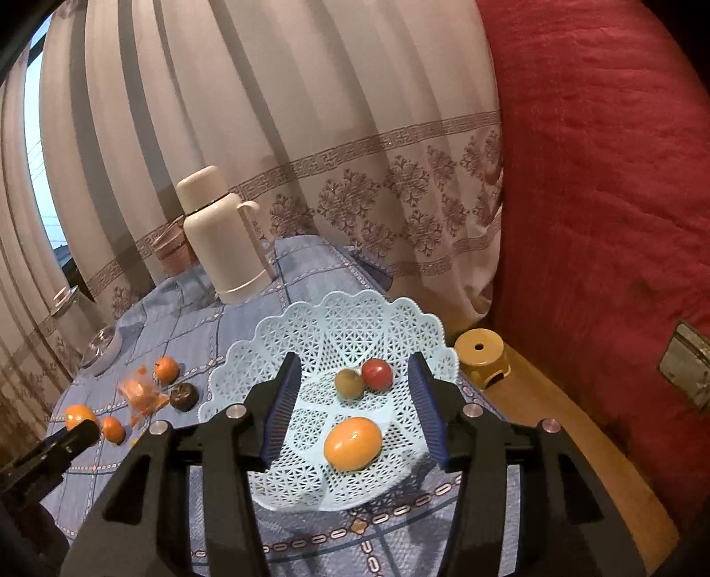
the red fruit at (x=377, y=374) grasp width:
2.9 centimeters.
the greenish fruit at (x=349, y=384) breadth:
2.5 centimeters.
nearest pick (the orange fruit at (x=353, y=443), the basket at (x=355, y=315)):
The orange fruit.
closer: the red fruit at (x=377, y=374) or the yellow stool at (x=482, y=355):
The red fruit.
